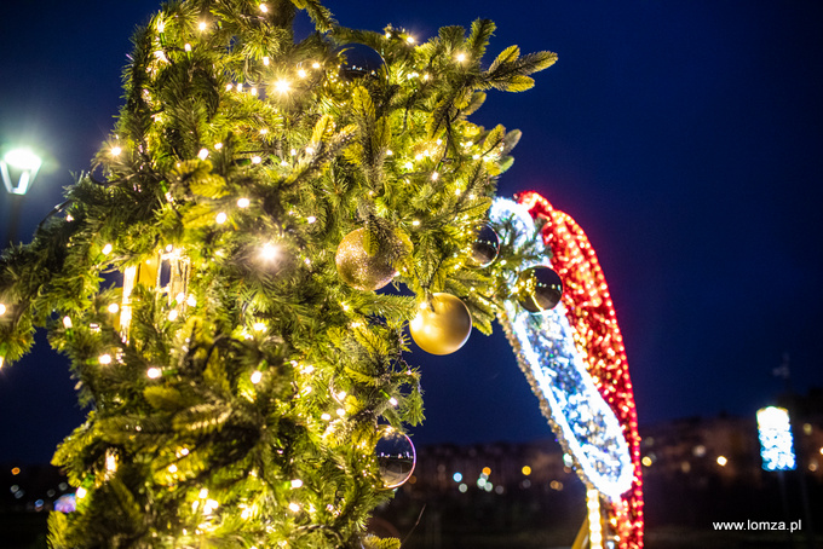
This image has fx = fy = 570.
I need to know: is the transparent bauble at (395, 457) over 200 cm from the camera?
no
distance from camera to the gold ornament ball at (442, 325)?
95.6 cm
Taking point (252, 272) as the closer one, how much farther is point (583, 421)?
61.2 cm
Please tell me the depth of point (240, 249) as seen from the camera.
79.0 cm
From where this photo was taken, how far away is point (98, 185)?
82.0 cm
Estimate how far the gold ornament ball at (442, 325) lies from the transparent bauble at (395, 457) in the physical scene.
22.5 cm
